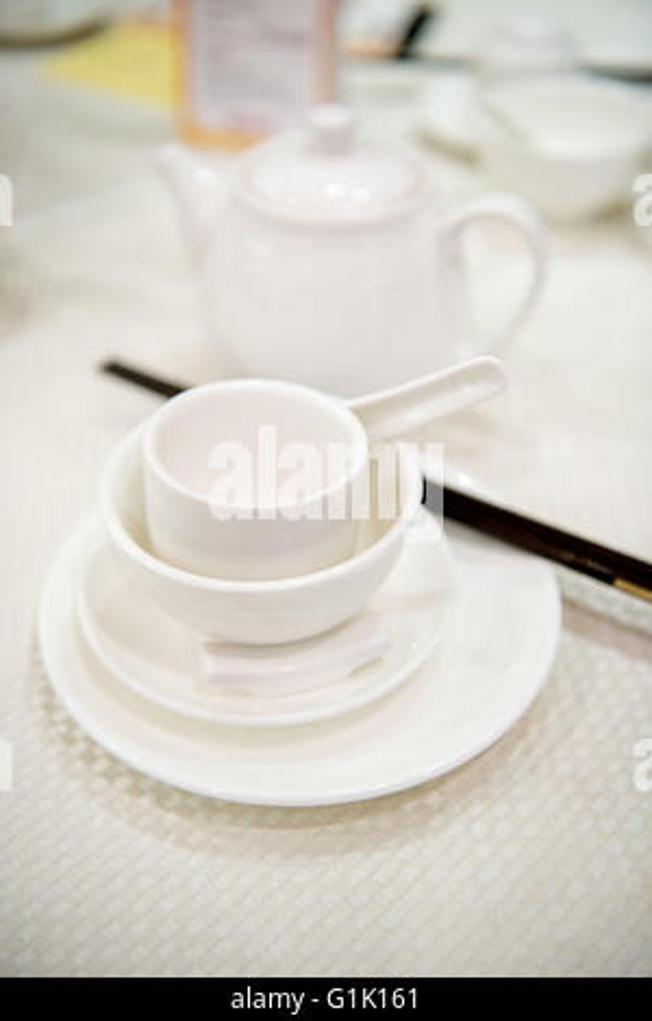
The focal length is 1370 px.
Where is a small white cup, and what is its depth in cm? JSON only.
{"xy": [253, 481], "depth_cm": 51.5}
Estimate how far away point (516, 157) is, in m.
0.787
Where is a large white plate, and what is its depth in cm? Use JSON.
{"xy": [357, 739], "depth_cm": 45.1}
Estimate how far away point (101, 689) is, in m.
0.461
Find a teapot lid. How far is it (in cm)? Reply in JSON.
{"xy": [331, 172], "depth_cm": 58.4}
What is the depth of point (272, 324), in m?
0.591
